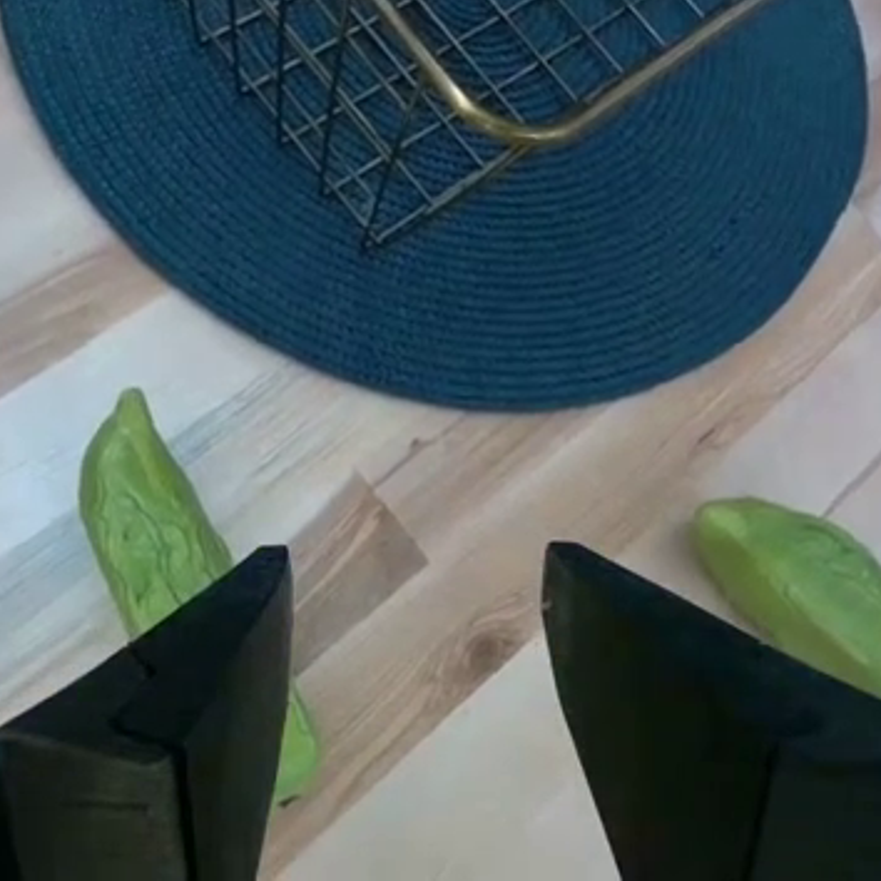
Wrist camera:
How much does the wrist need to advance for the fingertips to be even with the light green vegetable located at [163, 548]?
Around 0.109 meters to go.
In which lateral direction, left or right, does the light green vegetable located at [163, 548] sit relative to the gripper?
Hmm, left.
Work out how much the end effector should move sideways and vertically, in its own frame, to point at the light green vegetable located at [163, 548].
Move 0.062 meters left and 0.051 meters down.
